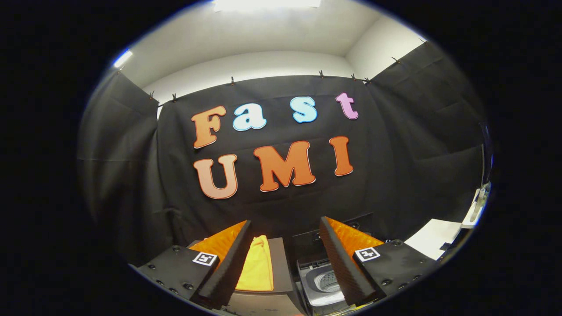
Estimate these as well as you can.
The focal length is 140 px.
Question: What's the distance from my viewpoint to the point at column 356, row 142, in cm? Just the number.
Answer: 101.5

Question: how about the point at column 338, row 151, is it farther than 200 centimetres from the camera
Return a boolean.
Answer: False

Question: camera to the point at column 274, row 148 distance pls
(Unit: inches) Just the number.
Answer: 36.6

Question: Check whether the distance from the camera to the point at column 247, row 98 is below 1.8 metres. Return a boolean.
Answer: True

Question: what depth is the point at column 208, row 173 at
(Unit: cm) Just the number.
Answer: 86.5

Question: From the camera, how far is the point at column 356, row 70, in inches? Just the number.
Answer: 54.9

